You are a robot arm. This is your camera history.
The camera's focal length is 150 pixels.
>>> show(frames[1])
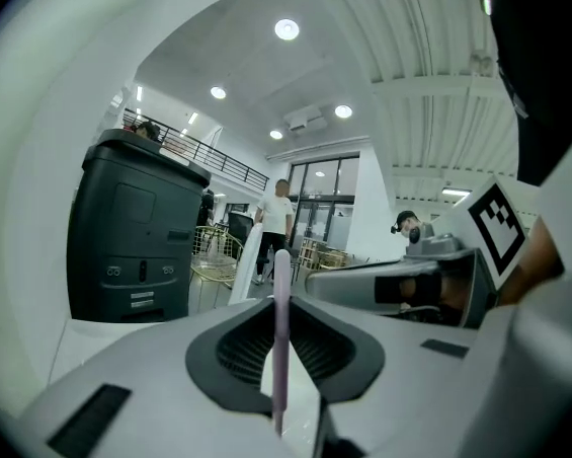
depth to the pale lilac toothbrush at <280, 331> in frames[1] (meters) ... 0.10
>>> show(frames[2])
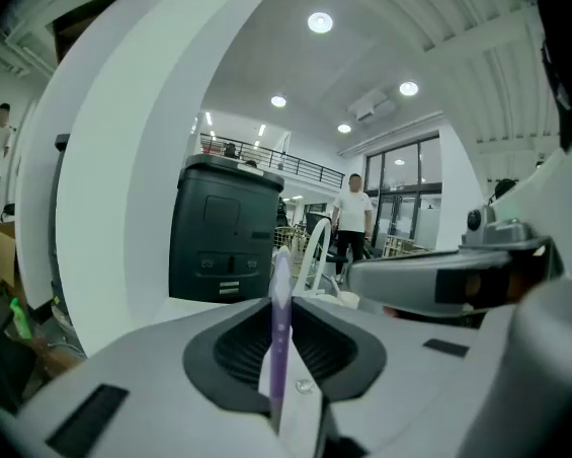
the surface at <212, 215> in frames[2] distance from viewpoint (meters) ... 0.63
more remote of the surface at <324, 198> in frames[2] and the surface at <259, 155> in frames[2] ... surface at <324, 198> in frames[2]
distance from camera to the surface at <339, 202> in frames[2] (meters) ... 2.28
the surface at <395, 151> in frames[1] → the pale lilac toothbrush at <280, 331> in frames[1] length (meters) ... 3.04
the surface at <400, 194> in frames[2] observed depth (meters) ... 4.72
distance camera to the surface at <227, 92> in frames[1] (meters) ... 3.67
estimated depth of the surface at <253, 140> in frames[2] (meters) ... 5.38
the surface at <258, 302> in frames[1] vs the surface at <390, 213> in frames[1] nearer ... surface at <258, 302> in frames[1]
